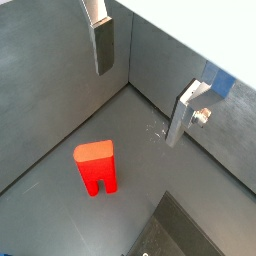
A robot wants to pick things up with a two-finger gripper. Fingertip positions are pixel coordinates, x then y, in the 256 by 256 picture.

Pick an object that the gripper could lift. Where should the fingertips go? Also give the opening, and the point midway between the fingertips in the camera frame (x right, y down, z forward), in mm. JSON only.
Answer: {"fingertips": [[70, 170], [123, 159]], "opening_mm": 78, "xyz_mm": [-42, 40, 232]}

